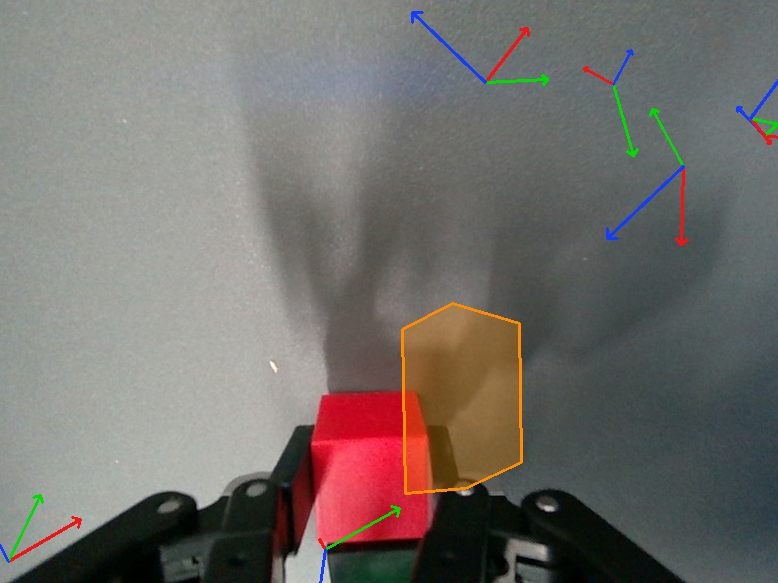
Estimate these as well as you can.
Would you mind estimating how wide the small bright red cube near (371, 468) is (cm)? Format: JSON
{"value_cm": 3.5}

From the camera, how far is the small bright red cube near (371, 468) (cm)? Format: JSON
{"value_cm": 13.9}

